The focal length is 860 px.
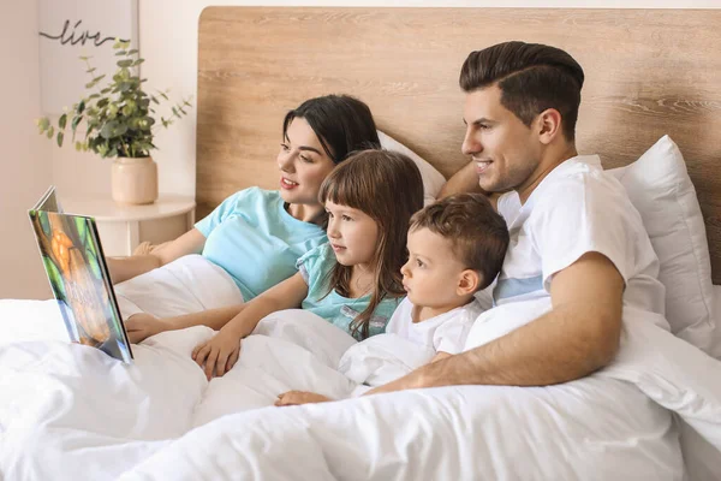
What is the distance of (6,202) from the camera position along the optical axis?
3139 mm

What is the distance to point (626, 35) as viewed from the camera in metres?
2.03

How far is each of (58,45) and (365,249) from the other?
5.95ft

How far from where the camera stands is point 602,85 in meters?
2.06

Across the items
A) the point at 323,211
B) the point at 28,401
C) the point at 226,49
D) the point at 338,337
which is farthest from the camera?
the point at 226,49

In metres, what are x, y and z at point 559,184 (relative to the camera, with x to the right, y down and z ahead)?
(0.35, -0.10, 1.53)

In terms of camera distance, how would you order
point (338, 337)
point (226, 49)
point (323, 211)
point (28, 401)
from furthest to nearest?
1. point (226, 49)
2. point (323, 211)
3. point (338, 337)
4. point (28, 401)

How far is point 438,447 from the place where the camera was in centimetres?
118

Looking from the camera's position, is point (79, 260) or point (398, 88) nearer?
point (79, 260)

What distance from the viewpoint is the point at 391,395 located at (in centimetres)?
127

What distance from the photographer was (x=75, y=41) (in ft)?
10.1

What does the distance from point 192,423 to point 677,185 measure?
1.10 m

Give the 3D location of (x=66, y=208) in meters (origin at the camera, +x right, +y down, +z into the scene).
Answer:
(-0.93, -0.10, 2.73)

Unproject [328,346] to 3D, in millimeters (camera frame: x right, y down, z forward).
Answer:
(-65, 216, 1742)

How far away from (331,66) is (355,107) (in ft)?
1.34

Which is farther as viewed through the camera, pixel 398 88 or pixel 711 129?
pixel 398 88

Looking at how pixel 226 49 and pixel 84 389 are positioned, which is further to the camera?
pixel 226 49

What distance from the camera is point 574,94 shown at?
174 centimetres

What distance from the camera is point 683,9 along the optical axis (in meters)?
1.97

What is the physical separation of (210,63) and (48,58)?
75 cm

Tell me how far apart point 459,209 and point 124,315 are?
2.47ft

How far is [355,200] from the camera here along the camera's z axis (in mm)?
1825

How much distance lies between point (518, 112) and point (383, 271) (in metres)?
0.44
